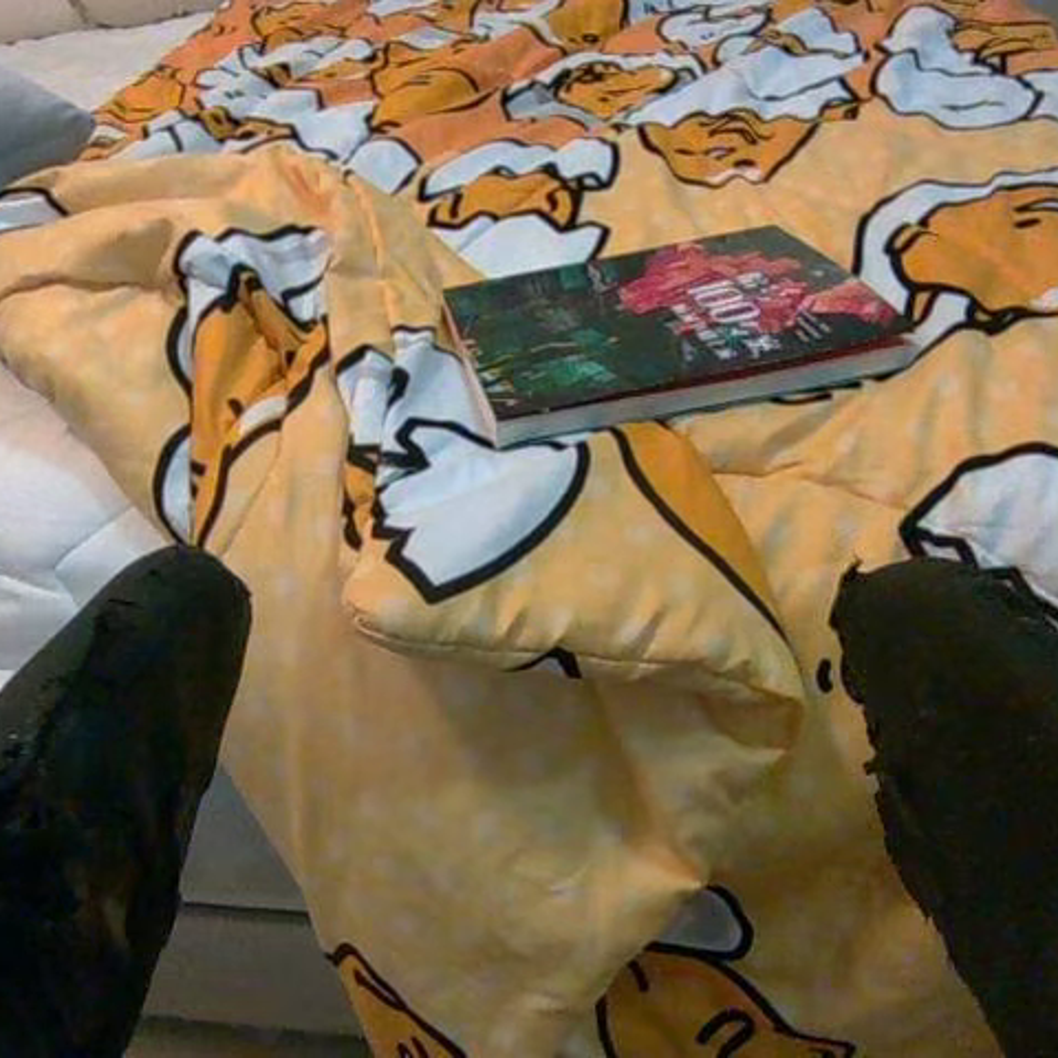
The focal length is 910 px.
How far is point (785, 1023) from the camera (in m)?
0.44
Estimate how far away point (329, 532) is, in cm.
37.2
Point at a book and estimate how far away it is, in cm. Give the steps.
Pixel: (735, 318)
Edge pixels: (478, 366), (874, 291)
Apparent span = √((874 - 478)² + (366 - 291)²) = 403 px
Physical span ≈ 19.0 cm
Distance = focal length · physical span / apparent span = 910 · 19.0 / 403 = 42.9 cm
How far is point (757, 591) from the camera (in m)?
0.34
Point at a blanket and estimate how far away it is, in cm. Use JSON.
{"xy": [545, 743], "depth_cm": 35.6}
